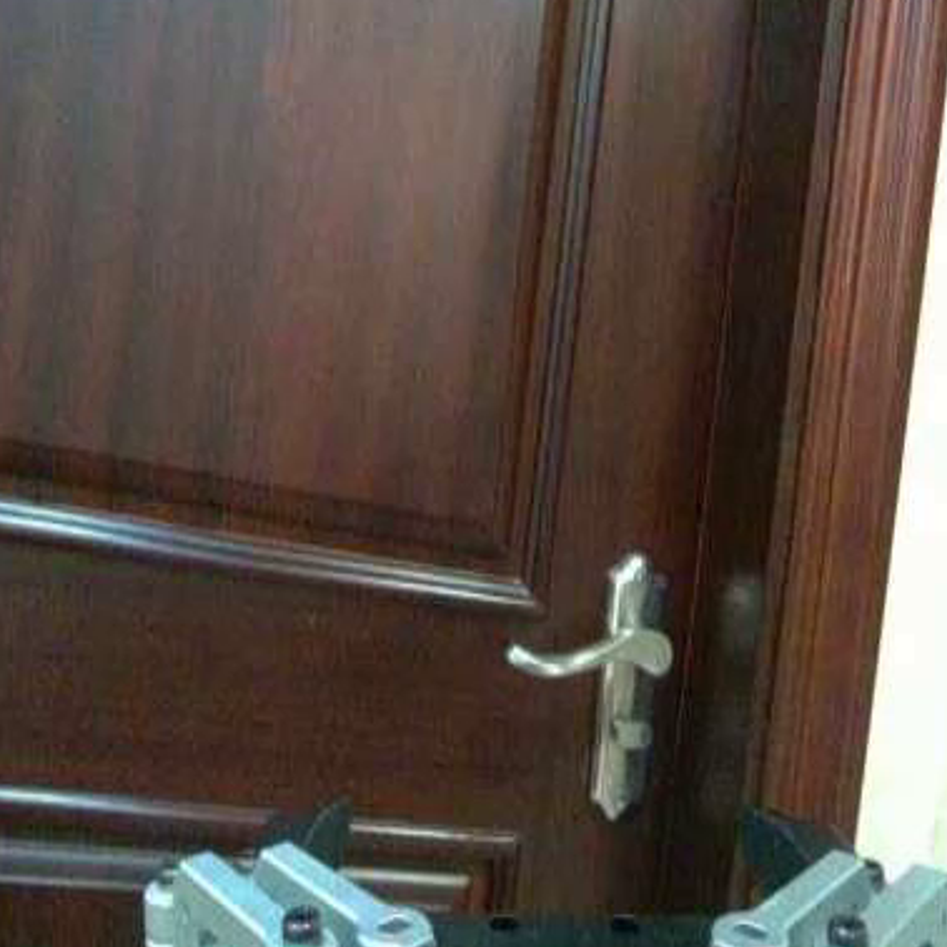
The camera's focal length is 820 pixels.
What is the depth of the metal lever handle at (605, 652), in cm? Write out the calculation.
Actual span: about 11.5 cm
Edges: (507, 655), (672, 650)
Apparent span = sqrt((672 - 507)^2 + (655 - 650)^2) = 165 px
Depth = focal length * actual span / apparent span = 820 * 11.5 / 165 = 57.2 cm
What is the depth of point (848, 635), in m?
0.506
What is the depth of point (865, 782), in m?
0.542
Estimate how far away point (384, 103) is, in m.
0.543
